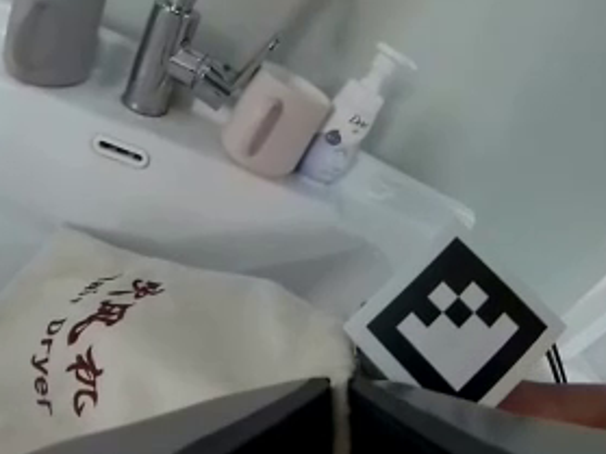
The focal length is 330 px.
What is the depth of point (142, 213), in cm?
29.7
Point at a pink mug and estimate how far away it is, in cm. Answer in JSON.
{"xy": [279, 124], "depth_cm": 28.7}
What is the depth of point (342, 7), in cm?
43.2
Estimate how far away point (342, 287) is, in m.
0.389
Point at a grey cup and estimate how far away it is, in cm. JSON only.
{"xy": [53, 27], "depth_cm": 19.5}
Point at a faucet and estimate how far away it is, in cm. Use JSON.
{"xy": [159, 59], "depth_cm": 26.1}
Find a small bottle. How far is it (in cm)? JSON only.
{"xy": [363, 107], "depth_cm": 33.0}
